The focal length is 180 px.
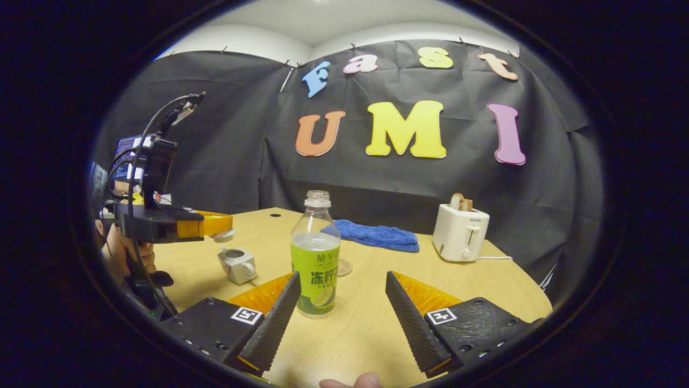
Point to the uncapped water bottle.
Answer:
(316,258)

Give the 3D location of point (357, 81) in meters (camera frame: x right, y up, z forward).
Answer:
(0.067, 0.797, 0.820)

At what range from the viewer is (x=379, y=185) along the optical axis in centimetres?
72.8

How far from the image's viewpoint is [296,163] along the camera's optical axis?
97.7 cm

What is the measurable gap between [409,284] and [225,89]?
177.1 cm

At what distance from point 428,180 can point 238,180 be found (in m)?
1.12

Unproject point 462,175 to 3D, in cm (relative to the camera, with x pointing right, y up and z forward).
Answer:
(44.6, 9.9, 54.9)

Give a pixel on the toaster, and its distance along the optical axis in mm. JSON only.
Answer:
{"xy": [460, 231], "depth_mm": 375}

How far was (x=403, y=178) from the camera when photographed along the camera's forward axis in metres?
0.68

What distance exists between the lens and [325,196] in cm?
19.9

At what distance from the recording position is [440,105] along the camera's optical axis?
1.917ft

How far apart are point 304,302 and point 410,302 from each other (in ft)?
0.51

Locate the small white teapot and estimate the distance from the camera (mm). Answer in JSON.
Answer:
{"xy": [238, 265], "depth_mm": 232}

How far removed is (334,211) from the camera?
0.85m

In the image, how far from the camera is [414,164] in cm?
65.7

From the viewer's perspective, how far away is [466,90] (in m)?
0.50

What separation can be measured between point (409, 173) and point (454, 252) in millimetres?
402

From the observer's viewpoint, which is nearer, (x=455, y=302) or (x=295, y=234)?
(x=455, y=302)

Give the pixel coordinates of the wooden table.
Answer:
[377,334]

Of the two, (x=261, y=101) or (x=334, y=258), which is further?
(x=261, y=101)
